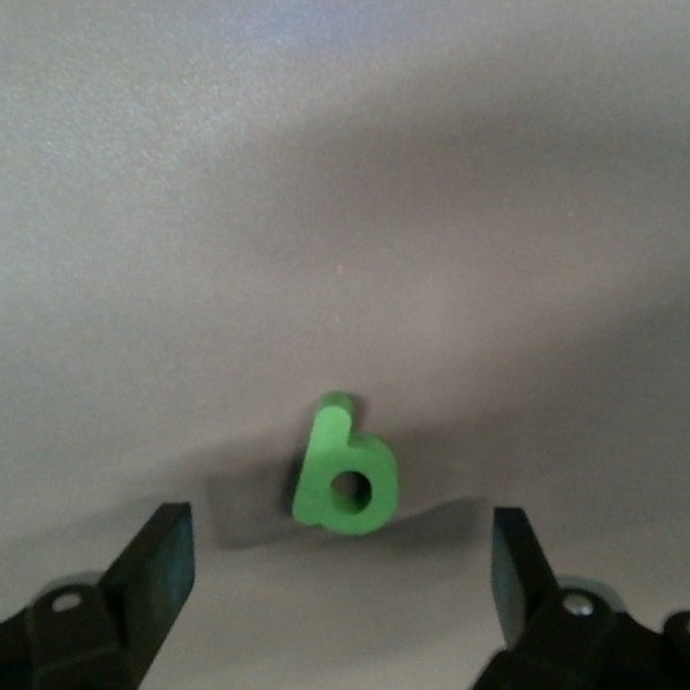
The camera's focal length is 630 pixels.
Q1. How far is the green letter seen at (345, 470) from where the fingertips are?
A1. 2.4 centimetres

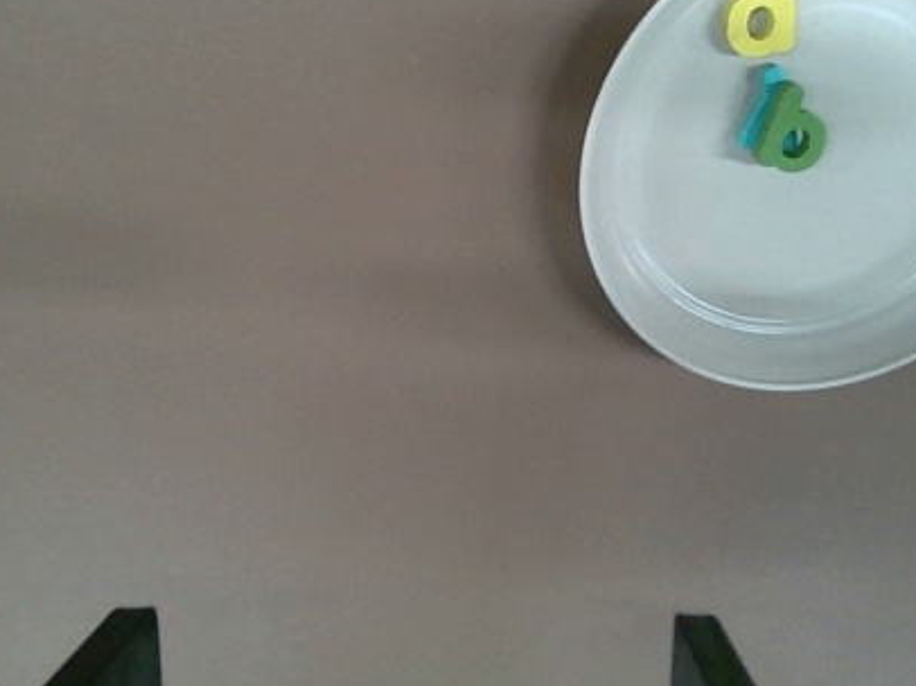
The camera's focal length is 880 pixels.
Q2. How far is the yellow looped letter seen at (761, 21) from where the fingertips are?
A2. 26.0 centimetres

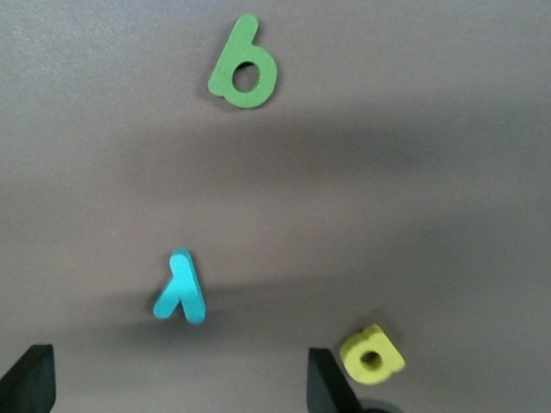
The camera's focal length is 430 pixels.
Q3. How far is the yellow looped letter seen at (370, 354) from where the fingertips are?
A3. 9.9 centimetres

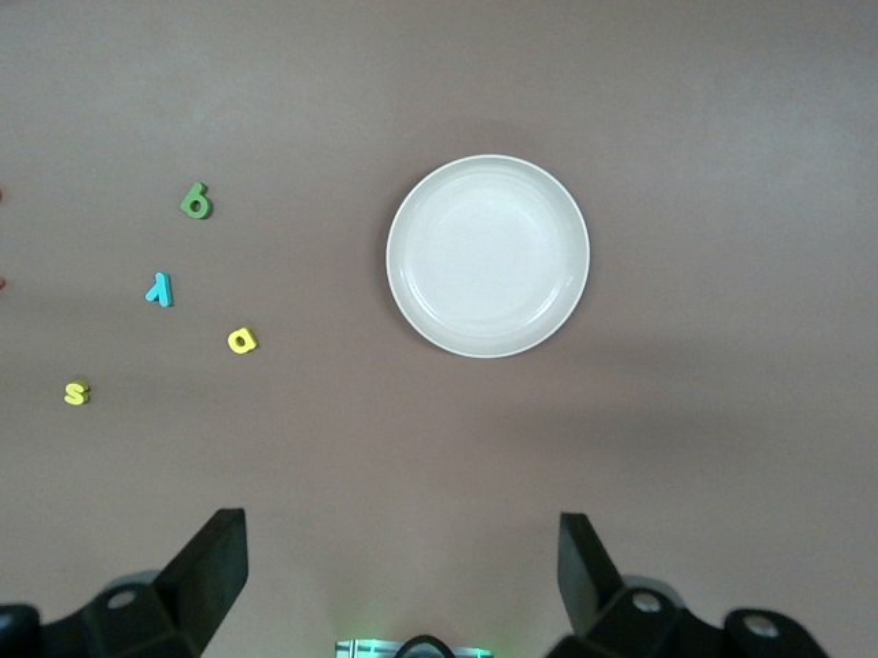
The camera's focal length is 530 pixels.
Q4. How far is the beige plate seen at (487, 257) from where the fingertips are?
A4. 40.2 centimetres

